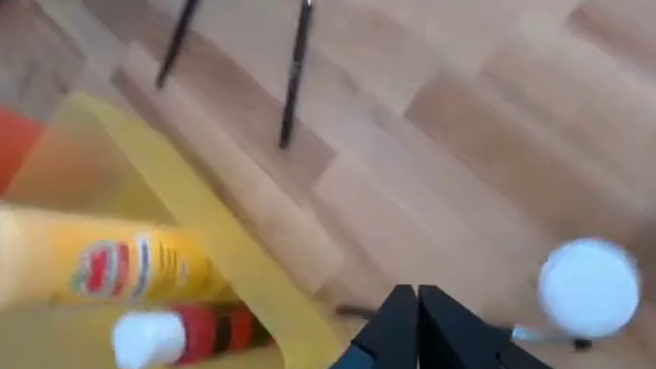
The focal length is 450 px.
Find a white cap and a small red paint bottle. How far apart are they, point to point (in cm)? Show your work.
White cap: pixel (590, 283), depth ~ 13.8 cm
Small red paint bottle: pixel (180, 336), depth ~ 22.2 cm
Gap across the image ~ 16.8 cm
Depth gap = 22.2 - 13.8 = 8.4 cm
Total distance = sqrt(gap across the image**2 + depth gap**2) = sqrt(16.8**2 + 8.4**2) = 18.8 cm
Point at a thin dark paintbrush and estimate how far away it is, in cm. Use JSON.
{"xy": [294, 79], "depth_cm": 31.4}
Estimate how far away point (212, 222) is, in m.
0.289
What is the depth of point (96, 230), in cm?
23.0
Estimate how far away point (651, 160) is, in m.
0.225
